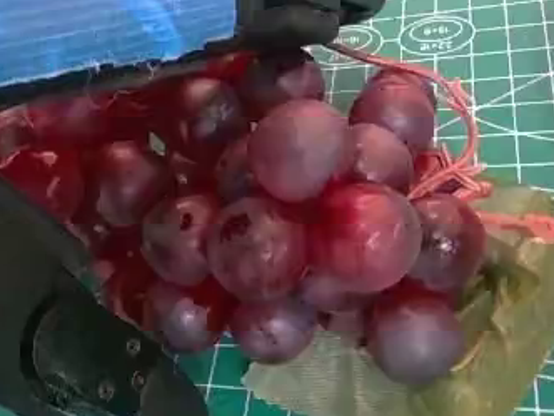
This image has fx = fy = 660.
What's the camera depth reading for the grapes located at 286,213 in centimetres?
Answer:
11.1cm
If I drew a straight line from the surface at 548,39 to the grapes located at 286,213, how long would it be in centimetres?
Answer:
11.2cm
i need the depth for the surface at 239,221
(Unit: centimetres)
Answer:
10.9cm
